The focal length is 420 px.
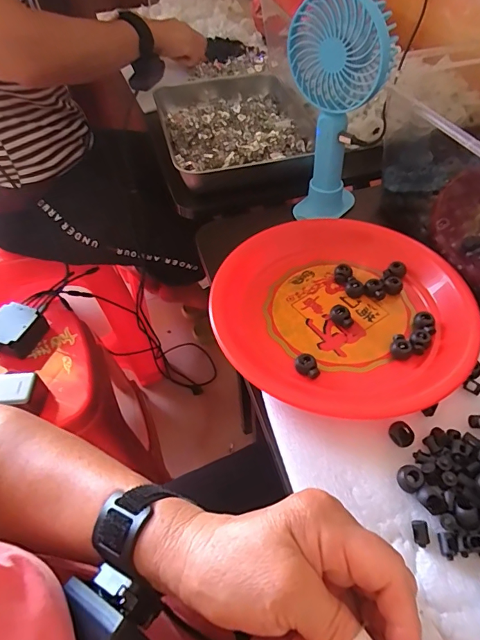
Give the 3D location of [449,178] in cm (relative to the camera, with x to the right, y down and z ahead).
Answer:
(23.2, -15.6, 44.0)

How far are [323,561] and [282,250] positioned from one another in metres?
0.290

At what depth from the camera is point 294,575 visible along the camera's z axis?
207 mm

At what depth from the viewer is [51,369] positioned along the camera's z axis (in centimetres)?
74.5

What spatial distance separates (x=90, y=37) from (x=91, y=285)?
0.519 metres

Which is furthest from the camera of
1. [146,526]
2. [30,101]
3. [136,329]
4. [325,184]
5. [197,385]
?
[197,385]

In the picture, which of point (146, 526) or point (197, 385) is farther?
point (197, 385)

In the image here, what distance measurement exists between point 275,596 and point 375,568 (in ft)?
0.167

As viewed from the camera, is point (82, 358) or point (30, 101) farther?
point (82, 358)

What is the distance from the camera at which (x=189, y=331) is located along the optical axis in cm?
127.6

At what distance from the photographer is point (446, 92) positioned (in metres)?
0.569

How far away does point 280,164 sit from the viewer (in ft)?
1.614

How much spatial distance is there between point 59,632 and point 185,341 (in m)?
1.036

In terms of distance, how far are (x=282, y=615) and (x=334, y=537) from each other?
4.1cm

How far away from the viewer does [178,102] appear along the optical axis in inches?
24.23

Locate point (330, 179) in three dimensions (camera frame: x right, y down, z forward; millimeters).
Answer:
(102, -160, 458)

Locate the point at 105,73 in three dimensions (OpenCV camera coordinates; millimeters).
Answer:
(-194, -358, 586)

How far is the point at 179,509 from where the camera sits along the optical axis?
0.868 ft

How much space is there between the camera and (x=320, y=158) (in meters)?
0.445

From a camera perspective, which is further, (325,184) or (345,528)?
(325,184)

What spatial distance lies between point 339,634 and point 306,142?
54.1 centimetres

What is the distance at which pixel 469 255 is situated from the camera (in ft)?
1.200

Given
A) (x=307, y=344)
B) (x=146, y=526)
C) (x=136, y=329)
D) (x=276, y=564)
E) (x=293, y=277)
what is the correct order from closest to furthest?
(x=276, y=564) → (x=146, y=526) → (x=307, y=344) → (x=293, y=277) → (x=136, y=329)
